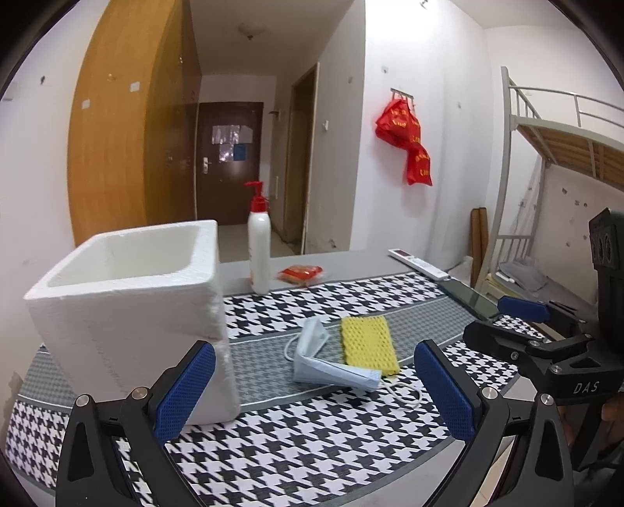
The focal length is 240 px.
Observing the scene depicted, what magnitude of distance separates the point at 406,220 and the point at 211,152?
310.2cm

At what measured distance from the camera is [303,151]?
2.596m

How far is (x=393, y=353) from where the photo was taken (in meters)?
0.294

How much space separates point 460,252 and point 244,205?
320.8cm

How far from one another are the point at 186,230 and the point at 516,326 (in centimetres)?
61.1

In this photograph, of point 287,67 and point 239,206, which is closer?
point 287,67

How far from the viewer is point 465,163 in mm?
1668

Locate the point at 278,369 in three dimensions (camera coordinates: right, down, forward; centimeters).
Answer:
(-4.4, 12.1, 27.7)

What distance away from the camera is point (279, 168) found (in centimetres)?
305.3

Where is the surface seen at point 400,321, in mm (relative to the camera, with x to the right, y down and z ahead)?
(146, 85, 382)

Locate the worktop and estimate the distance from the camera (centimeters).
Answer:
(351, 259), 62.4 centimeters

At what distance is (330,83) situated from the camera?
1.506 m

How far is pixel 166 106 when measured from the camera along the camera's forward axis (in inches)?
47.98

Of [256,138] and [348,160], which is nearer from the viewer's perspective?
[348,160]

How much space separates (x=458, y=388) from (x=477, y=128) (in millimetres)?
2519

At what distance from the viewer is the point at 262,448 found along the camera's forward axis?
0.178 meters

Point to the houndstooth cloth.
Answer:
(312, 441)

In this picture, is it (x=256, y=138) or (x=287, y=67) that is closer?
(x=287, y=67)

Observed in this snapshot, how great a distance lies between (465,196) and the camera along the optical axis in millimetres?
1821
